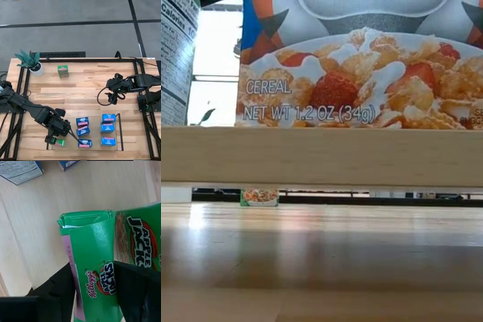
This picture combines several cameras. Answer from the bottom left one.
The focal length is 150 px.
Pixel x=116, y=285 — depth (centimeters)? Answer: roughly 8.8 centimeters
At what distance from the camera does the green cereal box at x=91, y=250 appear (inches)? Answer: roughly 3.1 inches
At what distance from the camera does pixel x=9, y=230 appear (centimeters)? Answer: roughly 24.4 centimeters
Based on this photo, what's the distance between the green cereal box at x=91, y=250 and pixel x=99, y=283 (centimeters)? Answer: roughly 2.0 centimeters
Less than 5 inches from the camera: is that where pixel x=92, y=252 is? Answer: yes
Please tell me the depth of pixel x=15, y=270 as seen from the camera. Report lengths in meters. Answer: roughly 0.256 meters
